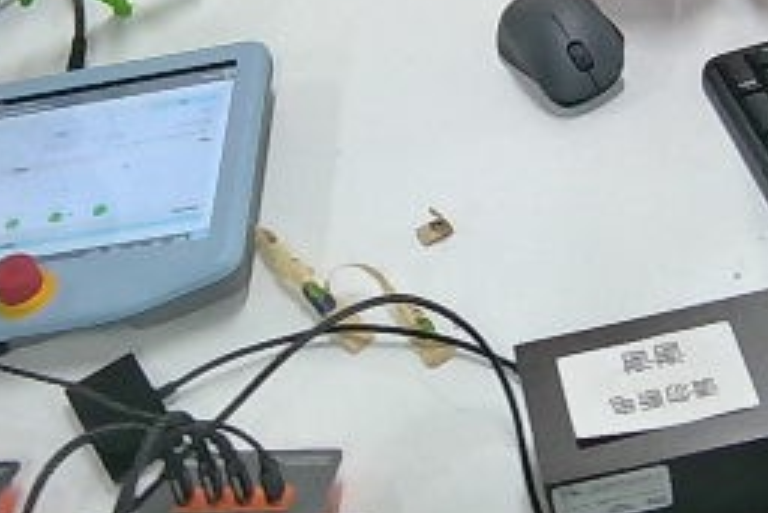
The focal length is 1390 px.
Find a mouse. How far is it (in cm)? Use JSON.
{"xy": [559, 40], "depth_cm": 85.8}
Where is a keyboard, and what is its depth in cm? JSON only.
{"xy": [745, 79], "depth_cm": 81.9}
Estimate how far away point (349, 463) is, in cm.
69.0
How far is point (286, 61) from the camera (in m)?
0.945
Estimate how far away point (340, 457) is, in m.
0.673
